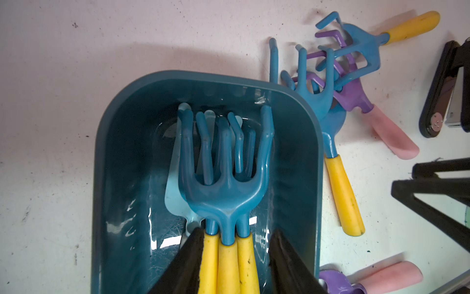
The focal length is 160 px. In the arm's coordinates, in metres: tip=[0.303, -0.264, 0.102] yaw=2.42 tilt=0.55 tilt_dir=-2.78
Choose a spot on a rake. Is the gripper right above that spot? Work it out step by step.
Rake: pixel (224, 196)
Where the gripper would land: (220, 207)
Error right in the image ≈ 0.003 m
Error up in the image ≈ 0.009 m
Image right, in the arm's axes = (cos(yaw), sin(yaw)) = (cos(2.42), sin(2.42)) = (-0.751, 0.661)
Image up, in the arm's axes = (-sin(yaw), cos(yaw)) = (-0.661, -0.751)
Move = error right × image right + error up × image up = 0.003 × (-0.751, 0.661) + 0.009 × (-0.661, -0.751) = (-0.008, -0.005) m
Goal = tip + move = (0.303, -0.264) + (-0.008, -0.005) = (0.295, -0.269) m
Length of the move = √((-0.008)² + (-0.005)²) = 0.009 m
Lined up (within 0.02 m)? 0.009 < 0.02, so yes
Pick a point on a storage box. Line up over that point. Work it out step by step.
Storage box: pixel (119, 178)
Where the gripper would land: (220, 207)
Error right in the image ≈ -0.073 m
Error up in the image ≈ 0.029 m
Image right, in the arm's axes = (cos(yaw), sin(yaw)) = (cos(2.42), sin(2.42)) = (-0.751, 0.661)
Image up, in the arm's axes = (-sin(yaw), cos(yaw)) = (-0.661, -0.751)
Move = error right × image right + error up × image up = -0.073 × (-0.751, 0.661) + 0.029 × (-0.661, -0.751) = (0.036, -0.070) m
Goal = tip + move = (0.303, -0.264) + (0.036, -0.070) = (0.339, -0.334) m
Length of the move = √(0.036² + (-0.070)²) = 0.079 m
Lined up before the move (within 0.02 m)? 0.079 ≥ 0.02, so no
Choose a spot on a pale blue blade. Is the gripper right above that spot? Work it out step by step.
Pale blue blade: pixel (175, 201)
Where the gripper would land: (220, 207)
Error right in the image ≈ -0.040 m
Error up in the image ≈ -0.002 m
Image right, in the arm's axes = (cos(yaw), sin(yaw)) = (cos(2.42), sin(2.42)) = (-0.751, 0.661)
Image up, in the arm's axes = (-sin(yaw), cos(yaw)) = (-0.661, -0.751)
Move = error right × image right + error up × image up = -0.040 × (-0.751, 0.661) + (-0.002) × (-0.661, -0.751) = (0.031, -0.025) m
Goal = tip + move = (0.303, -0.264) + (0.031, -0.025) = (0.334, -0.289) m
Length of the move = √(0.031² + (-0.025)²) = 0.040 m
Lined up (within 0.02 m)? 0.040 ≥ 0.02, so no
